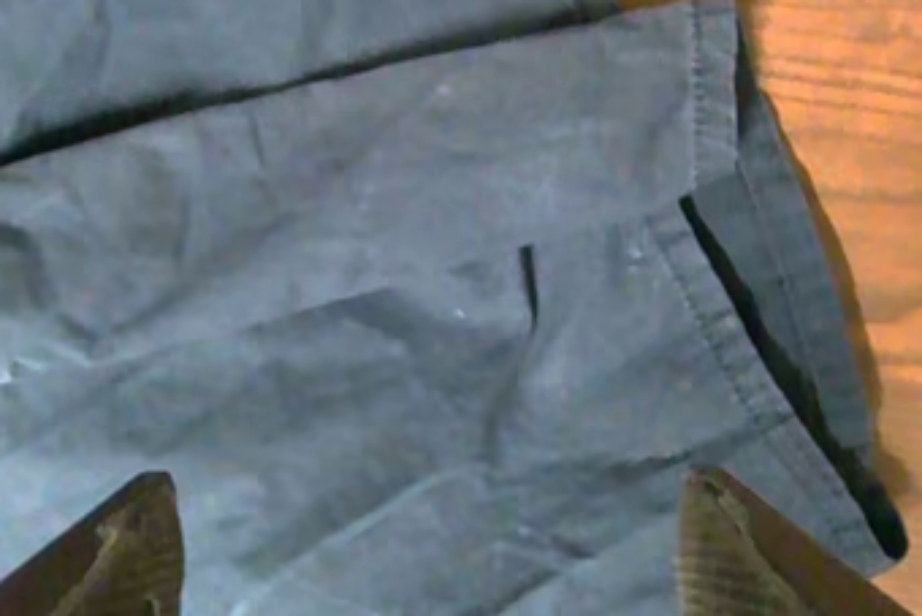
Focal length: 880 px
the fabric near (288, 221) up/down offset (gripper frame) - down by 51 millimetres
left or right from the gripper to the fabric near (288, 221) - left
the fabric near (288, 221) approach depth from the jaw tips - 190 millimetres
